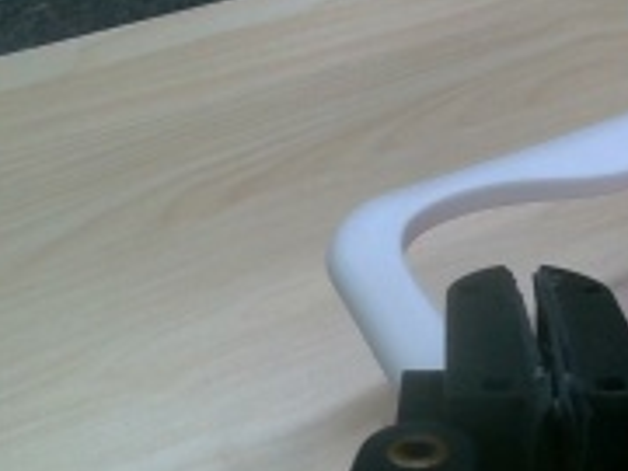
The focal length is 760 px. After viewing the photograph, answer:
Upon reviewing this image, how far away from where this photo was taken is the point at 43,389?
371 mm

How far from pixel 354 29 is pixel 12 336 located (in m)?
0.24

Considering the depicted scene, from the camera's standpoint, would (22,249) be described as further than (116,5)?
No

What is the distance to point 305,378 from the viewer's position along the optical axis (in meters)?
0.37

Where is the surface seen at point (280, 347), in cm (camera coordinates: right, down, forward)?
(-1.5, 5.5, 37.8)

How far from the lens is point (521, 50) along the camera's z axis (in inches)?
17.11

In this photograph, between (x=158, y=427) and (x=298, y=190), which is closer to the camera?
(x=158, y=427)

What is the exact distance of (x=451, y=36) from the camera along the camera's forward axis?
0.44 m

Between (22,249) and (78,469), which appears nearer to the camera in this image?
(78,469)

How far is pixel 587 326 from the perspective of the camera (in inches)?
3.50

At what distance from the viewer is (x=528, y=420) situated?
0.253ft

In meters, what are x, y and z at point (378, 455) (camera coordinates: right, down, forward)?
(0.006, 0.021, 0.071)

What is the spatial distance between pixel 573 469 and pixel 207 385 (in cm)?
30.9

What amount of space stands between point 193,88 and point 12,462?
203 millimetres

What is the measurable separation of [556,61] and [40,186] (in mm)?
286

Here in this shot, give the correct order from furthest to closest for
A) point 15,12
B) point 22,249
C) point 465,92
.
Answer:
point 15,12, point 465,92, point 22,249

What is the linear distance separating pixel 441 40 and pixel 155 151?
6.68 inches

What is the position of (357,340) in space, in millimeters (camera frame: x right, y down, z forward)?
(23, 52, 378)

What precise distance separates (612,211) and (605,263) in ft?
0.10

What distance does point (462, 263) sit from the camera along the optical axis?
393mm

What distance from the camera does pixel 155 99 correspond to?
422mm

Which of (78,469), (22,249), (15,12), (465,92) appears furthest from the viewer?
(15,12)

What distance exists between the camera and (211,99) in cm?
42.3
